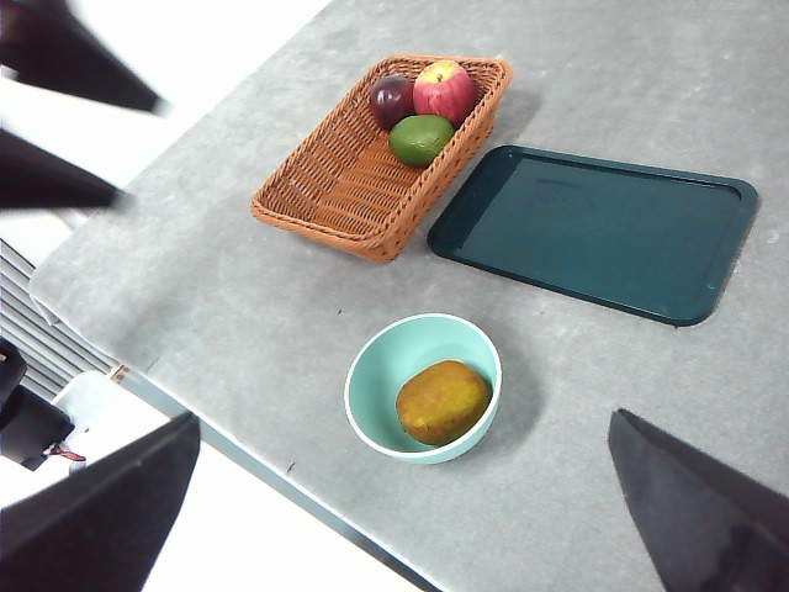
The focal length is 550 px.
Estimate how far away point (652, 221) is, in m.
0.498
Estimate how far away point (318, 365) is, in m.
0.519
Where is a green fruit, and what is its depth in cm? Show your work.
Pixel: (419, 138)
Opposite edges: (399, 161), (436, 115)
Apparent size = √((436 - 399)² + (161 - 115)²) = 59 px
Real size ≈ 6.2 cm
Depth = focal length · real size / apparent size = 550 · 6.2 / 59 = 57.8 cm
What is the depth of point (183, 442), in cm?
11.4
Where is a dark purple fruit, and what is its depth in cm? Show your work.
Pixel: (391, 98)
Opposite edges: (370, 104), (412, 102)
Apparent size = √((412 - 370)² + (104 - 102)²) = 42 px
Real size ≈ 5.1 cm
Depth = focal length · real size / apparent size = 550 · 5.1 / 42 = 66.8 cm
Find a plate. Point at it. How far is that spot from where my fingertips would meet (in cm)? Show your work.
Where the fingertips would meet: pixel (408, 428), depth ≈ 12.3 cm
Plate: pixel (592, 227), depth ≈ 51.5 cm
Forward = object depth - fingertip depth = 51.5 - 12.3 = 39.2 cm
Right of the fingertips ≈ 17.3 cm
Down from the fingertips ≈ -9.2 cm
Distance = √(forward² + right² + down²) = √(39.2² + 17.3² + (-9.2)²) = 43.8 cm
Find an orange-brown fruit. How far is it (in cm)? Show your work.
Pixel: (443, 402)
Opposite edges: (408, 435), (473, 370)
Apparent size = √((473 - 408)² + (435 - 370)²) = 92 px
Real size ≈ 6.8 cm
Depth = focal length · real size / apparent size = 550 · 6.8 / 92 = 40.7 cm
